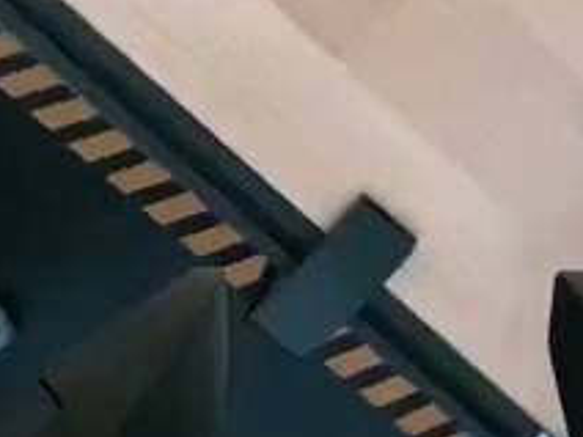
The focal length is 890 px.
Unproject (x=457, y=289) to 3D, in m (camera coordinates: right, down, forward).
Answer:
(0.056, 0.023, 0.300)

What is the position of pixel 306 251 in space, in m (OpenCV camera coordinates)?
(0.005, 0.011, 0.303)

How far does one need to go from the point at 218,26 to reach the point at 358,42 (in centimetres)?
4.5

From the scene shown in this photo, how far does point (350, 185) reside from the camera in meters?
0.292

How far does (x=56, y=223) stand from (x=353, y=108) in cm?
99.0

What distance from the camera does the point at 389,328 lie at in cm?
30.8

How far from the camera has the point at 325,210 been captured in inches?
11.65

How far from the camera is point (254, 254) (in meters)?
0.311

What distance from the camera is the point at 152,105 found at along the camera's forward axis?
0.961 feet

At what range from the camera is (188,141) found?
11.63 inches

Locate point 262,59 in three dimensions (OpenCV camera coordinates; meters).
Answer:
(-0.009, -0.051, 0.282)

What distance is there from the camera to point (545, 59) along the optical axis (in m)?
0.272

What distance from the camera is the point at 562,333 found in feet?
0.339

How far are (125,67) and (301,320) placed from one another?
4.02 inches

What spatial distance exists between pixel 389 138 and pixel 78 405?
22.4 centimetres

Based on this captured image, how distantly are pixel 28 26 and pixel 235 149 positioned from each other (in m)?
0.079

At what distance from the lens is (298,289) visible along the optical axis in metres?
0.298
